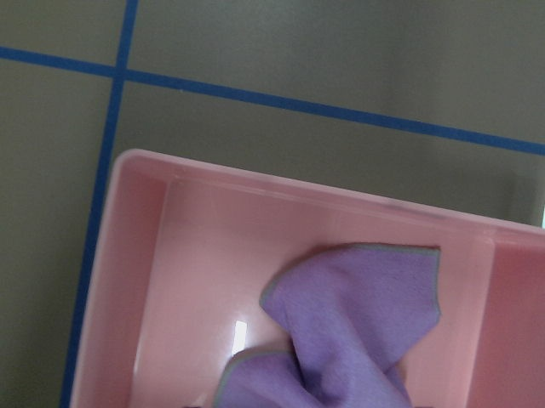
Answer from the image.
* **distance camera to the surface at <113, 221>:** 10.1 inches
* **depth separation the surface at <111, 295> to the surface at <94, 111>:** 3.2 inches
* **depth to the surface at <265, 189>:** 13.4 inches
* **depth to the surface at <452, 128>:** 14.2 inches
* **the surface at <516, 31> depth value:** 14.3 inches
* **the surface at <499, 125> z-depth:** 14.3 inches
